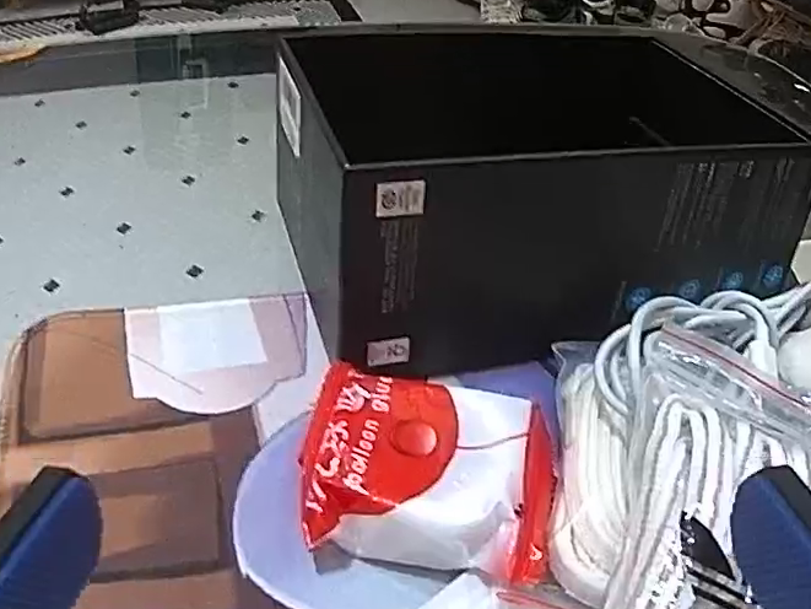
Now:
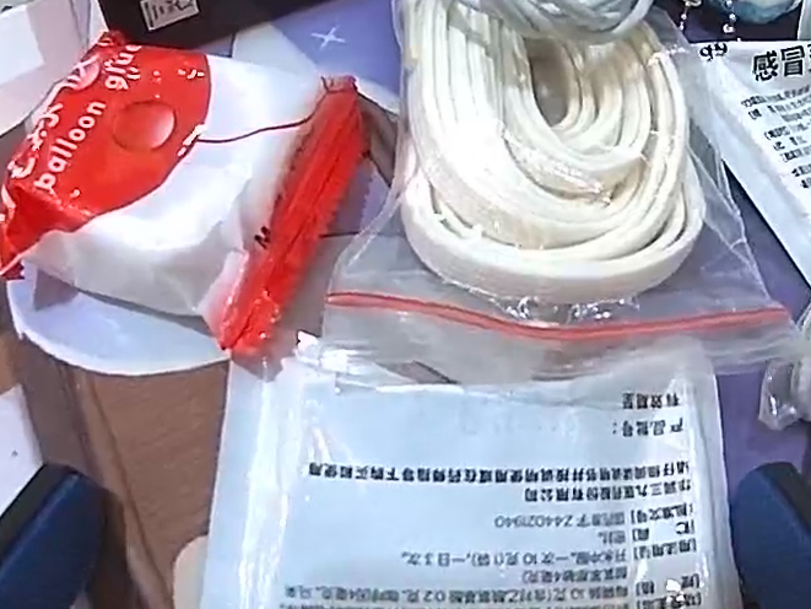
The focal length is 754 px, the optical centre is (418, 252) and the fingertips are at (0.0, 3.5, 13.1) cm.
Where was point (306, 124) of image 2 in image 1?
[530, 440]
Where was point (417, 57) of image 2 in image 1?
[575, 436]
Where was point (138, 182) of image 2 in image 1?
[419, 478]
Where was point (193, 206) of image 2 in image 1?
[473, 493]
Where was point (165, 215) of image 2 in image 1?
[451, 500]
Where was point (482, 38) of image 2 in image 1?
[621, 433]
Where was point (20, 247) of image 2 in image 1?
[329, 526]
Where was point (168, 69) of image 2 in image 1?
[419, 397]
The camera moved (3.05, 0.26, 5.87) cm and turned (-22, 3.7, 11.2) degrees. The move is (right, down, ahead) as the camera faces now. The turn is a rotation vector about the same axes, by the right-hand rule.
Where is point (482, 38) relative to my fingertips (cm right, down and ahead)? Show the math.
In image 1: (621, 433)
Lens distortion: too large to triangulate
Estimated depth ≈ 13.8 cm
Right of the camera = (x - centre x) · depth / focal length = (482 - 418) · 13.8 / 754 = 1.2 cm
Down from the camera = (y - centre y) · depth / focal length = (38 - 252) · 13.8 / 754 = -3.9 cm
Offset = (right, down, depth) - fingertips = (1.2, -3.9, 13.8) - (0.0, 3.5, 13.1) = (1.2, -7.4, 0.7) cm
Between the fingers? no
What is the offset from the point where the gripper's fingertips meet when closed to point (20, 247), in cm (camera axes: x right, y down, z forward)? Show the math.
In image 1: (329, 526)
Lens distortion: too large to triangulate
Estimated depth ≈ 12.0 cm
Right of the camera ≈ -7.0 cm
Down from the camera ≈ -0.1 cm
Offset = (right, down, depth) - fingertips = (-7.0, -0.1, 12.0) - (0.0, 3.5, 13.1) = (-7.0, -3.6, -1.1) cm
Between the fingers? no
